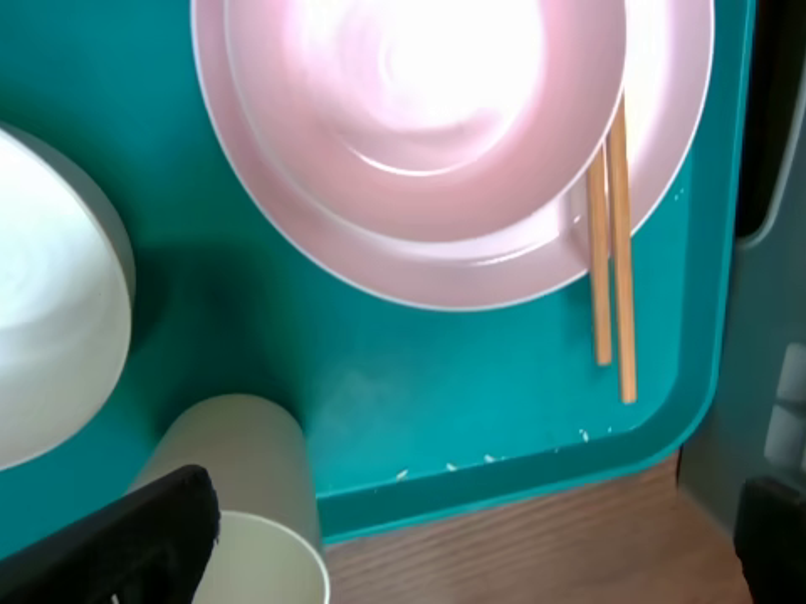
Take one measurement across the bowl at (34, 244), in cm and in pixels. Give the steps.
True size: about 10.0 cm
Edges: (36, 140), (36, 455)
Size in pixels = 455 - 140 = 315 px
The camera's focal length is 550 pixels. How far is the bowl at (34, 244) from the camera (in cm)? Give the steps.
Distance from the camera = focal length * true size / size in pixels = 550 * 10.0 / 315 = 17.5 cm
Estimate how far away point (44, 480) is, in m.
0.23
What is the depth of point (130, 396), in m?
0.22
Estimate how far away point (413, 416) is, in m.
0.26
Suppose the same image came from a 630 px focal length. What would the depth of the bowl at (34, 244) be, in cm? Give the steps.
Distance from the camera = focal length * true size / size in pixels = 630 * 10.0 / 315 = 20.0 cm
